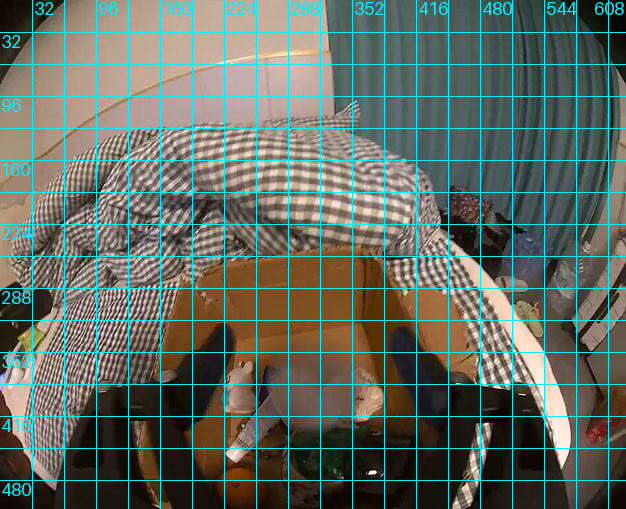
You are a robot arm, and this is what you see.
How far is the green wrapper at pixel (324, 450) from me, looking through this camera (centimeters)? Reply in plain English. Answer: Close to 16.8 centimeters.
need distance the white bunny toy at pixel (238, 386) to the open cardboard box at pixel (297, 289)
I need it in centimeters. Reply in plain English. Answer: That's roughly 15.1 centimeters.
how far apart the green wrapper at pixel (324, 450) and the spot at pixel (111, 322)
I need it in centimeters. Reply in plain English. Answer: 54.5 centimeters or so.
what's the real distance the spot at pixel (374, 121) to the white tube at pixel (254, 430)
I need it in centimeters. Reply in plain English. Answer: The distance is about 147.0 centimeters.
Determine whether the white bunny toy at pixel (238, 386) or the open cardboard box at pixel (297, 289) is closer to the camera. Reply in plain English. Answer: Looks like the white bunny toy.
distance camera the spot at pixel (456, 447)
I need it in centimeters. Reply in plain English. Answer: I'd say 4.2 centimeters.
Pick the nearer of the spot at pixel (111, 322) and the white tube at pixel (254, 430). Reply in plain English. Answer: The white tube at pixel (254, 430) is closer to the camera.
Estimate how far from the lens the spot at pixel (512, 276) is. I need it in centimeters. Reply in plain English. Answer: About 115.4 centimeters from the camera.
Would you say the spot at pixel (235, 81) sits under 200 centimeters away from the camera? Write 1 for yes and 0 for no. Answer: 1
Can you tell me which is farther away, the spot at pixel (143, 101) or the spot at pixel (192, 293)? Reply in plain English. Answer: The spot at pixel (143, 101) lies farther out.
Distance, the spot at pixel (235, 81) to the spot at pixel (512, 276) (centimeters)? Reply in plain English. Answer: About 194.7 centimeters apart.
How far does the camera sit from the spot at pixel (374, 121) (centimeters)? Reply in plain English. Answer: Roughly 120.6 centimeters from the viewpoint.
